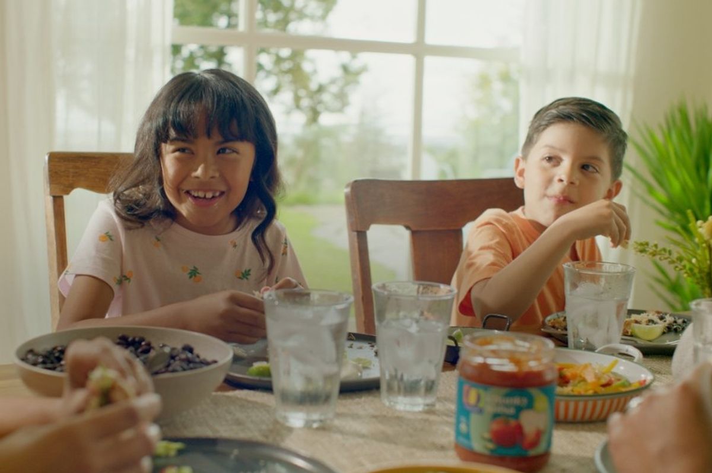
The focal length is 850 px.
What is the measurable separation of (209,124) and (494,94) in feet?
8.26

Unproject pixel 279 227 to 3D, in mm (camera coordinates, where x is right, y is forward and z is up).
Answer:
(-168, 1883, 20)

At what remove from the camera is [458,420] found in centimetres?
84

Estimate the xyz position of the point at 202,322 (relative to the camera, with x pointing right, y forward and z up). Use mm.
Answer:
(-235, 1308, -132)

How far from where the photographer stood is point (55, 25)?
291cm

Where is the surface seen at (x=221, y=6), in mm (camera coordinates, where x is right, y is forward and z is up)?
(-532, 3365, 907)

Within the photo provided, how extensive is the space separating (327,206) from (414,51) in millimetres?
782

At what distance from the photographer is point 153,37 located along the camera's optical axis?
120 inches

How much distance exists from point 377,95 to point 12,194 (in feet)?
5.16

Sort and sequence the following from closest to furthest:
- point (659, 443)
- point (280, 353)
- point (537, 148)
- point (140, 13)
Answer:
point (659, 443)
point (280, 353)
point (537, 148)
point (140, 13)

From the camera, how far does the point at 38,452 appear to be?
588 mm

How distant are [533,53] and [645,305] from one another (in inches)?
50.7

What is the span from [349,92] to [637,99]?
1298 millimetres

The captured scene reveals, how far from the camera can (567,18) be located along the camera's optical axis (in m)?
3.65

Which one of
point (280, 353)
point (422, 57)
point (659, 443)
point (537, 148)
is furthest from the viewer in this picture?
point (422, 57)

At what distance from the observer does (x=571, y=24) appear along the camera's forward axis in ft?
12.0

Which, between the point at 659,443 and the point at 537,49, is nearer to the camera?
the point at 659,443

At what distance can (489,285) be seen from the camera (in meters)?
1.64

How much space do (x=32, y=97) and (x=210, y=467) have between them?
2.42 meters

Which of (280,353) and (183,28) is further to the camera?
(183,28)

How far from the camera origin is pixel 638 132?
3.74 m

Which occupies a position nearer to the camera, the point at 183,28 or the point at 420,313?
the point at 420,313

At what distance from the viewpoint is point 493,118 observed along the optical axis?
13.0ft
